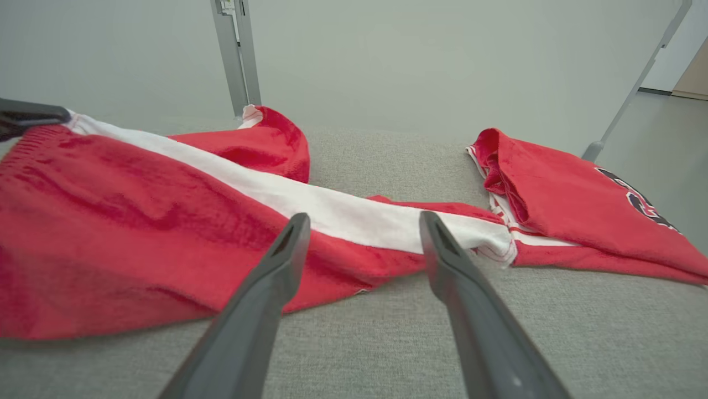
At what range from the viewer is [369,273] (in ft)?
0.551

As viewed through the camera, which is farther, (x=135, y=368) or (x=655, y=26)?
(x=655, y=26)

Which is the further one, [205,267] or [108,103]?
[108,103]

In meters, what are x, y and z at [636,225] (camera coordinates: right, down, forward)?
(0.252, 0.023, 0.236)

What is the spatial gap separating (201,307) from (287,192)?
8.6 centimetres

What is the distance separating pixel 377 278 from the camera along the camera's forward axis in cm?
17.8

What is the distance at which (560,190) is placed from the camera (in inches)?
10.07

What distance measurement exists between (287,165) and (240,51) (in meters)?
0.546

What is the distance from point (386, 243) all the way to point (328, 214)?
4.2 cm

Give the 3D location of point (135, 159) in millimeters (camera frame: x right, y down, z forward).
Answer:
(-133, -24, 161)

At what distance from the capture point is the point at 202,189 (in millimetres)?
168

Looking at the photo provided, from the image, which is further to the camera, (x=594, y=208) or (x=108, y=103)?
(x=108, y=103)

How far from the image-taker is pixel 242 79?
65.8 centimetres

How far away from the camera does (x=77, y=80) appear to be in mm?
648

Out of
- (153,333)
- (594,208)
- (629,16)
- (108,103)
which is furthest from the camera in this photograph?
(108,103)

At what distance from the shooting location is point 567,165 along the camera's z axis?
293 mm

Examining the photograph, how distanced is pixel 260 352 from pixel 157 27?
788mm

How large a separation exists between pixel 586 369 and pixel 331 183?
229 mm

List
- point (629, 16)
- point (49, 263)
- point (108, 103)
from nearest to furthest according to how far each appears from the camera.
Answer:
point (49, 263) < point (629, 16) < point (108, 103)

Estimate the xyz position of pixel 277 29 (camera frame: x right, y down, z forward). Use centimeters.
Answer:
(-17.0, -37.5, 59.3)

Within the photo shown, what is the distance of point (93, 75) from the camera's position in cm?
64.4

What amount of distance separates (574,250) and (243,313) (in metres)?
0.252

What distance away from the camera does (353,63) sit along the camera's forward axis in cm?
63.7
